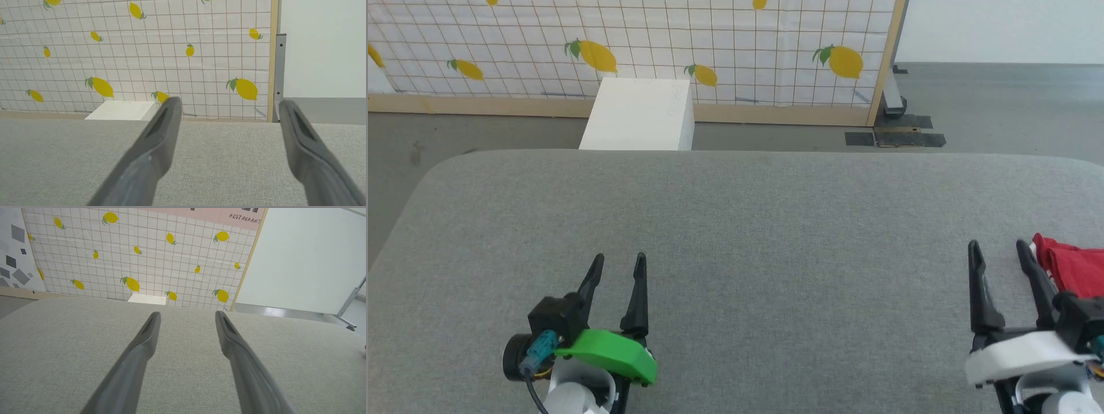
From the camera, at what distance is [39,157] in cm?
41.8

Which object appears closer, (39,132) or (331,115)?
(39,132)

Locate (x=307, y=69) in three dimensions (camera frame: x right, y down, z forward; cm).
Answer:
(52.7, -14.2, 98.0)

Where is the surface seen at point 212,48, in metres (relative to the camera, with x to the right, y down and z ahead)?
(0.109, -0.196, 0.875)

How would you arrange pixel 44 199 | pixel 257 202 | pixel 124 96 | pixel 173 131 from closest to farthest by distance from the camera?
1. pixel 173 131
2. pixel 257 202
3. pixel 44 199
4. pixel 124 96

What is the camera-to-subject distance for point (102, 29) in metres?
0.96

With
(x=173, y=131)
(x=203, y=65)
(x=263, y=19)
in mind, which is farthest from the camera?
(x=203, y=65)

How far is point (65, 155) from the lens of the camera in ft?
1.34

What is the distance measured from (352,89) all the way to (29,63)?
1.39 metres

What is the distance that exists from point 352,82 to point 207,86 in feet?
2.06

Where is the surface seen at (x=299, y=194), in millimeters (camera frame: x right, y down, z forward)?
(135, 107, 278)

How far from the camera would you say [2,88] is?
4.098 feet

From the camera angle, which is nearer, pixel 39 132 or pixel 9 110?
pixel 39 132

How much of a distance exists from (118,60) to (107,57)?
46 millimetres

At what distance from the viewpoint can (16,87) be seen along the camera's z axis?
1.23m

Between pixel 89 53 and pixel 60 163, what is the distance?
71.7cm

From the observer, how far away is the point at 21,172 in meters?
0.39

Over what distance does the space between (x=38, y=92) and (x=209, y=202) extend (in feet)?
3.77

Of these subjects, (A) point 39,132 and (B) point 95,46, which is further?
(B) point 95,46

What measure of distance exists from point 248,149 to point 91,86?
2.926ft

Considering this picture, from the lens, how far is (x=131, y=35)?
0.94 metres

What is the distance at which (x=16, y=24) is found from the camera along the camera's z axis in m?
1.05

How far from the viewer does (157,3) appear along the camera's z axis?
85.2 centimetres
